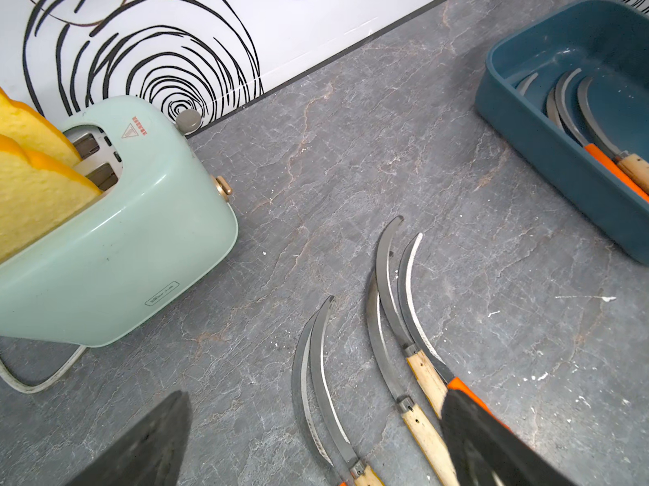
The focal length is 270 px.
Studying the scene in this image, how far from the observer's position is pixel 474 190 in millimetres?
391

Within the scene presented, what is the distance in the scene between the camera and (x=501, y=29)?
1.679ft

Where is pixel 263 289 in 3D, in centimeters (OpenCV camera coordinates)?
(-7.9, 5.6, 34.7)

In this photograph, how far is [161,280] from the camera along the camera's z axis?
0.289 meters

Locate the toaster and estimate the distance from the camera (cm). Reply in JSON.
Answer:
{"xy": [96, 234], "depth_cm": 20.8}

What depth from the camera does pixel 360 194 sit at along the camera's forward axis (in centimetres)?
39.4

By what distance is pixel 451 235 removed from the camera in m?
0.367

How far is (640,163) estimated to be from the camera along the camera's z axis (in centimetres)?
36.7

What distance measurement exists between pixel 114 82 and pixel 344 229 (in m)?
0.370

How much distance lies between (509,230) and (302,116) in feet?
1.118

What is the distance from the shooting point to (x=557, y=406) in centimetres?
29.2

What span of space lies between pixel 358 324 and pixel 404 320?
0.055 metres

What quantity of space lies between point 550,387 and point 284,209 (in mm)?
365

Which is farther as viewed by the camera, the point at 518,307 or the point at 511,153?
the point at 511,153

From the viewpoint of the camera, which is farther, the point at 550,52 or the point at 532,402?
the point at 550,52

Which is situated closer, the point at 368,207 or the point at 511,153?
the point at 368,207

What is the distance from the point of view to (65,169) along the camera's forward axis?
19.0 cm

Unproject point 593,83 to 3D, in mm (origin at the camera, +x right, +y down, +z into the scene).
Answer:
(422, -236, 448)
